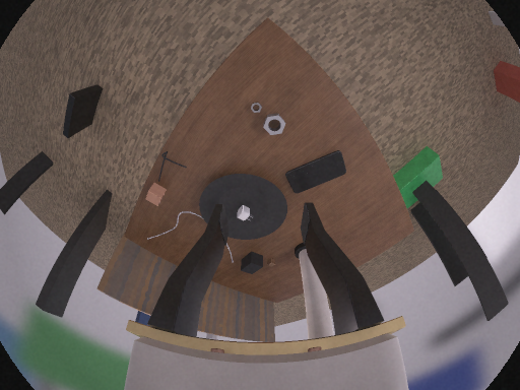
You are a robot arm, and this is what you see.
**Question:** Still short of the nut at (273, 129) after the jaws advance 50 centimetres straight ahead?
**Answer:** no

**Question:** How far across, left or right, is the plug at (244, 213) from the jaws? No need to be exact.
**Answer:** Just about 4 centimetres to the left.

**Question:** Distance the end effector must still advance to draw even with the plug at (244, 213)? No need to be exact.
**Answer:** 25 centimetres more.

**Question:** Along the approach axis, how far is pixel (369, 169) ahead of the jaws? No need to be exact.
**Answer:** 29 centimetres in the pointing direction.

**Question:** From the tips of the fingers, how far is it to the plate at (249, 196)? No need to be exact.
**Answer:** 35 centimetres from the fingertips.

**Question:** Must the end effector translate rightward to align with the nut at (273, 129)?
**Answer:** yes

